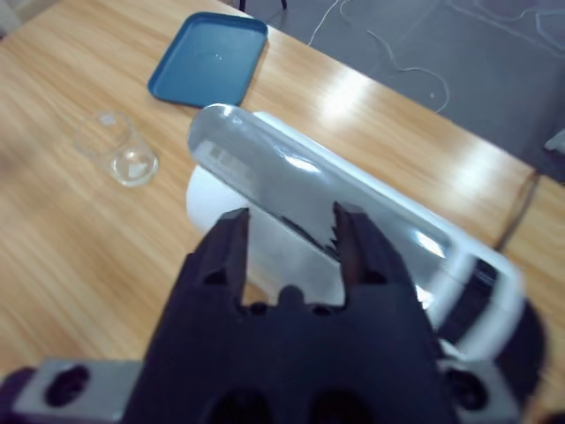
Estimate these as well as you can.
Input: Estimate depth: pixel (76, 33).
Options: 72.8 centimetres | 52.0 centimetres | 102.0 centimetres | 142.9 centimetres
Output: 52.0 centimetres
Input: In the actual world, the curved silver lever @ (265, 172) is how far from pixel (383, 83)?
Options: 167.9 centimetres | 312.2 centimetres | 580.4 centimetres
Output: 167.9 centimetres
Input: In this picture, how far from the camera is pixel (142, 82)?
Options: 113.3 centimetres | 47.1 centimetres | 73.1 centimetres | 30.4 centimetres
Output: 47.1 centimetres
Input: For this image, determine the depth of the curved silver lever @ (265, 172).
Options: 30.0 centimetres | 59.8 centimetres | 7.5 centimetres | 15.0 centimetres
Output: 15.0 centimetres
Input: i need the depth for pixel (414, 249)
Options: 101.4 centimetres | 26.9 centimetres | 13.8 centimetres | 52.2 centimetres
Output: 13.8 centimetres
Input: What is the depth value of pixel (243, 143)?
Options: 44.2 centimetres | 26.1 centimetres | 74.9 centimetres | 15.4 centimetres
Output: 15.4 centimetres
